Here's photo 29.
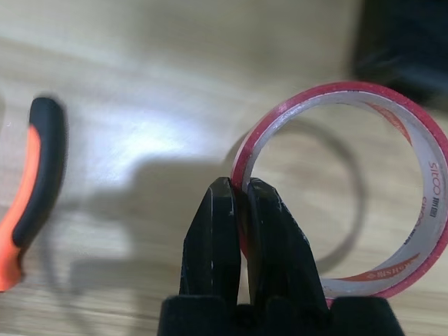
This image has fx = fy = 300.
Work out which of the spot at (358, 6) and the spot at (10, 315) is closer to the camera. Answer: spot at (10, 315)
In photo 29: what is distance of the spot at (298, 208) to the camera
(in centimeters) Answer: 17.2
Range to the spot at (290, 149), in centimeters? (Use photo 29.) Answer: 17.3
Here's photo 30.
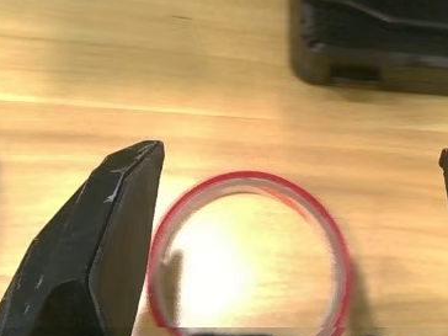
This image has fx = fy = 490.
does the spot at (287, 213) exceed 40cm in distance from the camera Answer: No.
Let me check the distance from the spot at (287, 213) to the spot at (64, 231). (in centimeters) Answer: 15.3
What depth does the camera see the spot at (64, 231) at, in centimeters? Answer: 8.9
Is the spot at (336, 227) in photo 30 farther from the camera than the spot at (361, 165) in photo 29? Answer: Yes.
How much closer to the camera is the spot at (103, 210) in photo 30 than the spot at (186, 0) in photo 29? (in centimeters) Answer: 7.3
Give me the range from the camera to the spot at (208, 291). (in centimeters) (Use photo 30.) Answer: 21.7
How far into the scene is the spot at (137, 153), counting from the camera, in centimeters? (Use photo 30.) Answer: 11.5
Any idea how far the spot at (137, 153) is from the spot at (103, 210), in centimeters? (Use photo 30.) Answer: 2.4
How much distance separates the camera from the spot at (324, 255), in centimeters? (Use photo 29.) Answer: 17.3
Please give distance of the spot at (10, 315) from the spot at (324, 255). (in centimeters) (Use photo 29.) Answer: 16.2
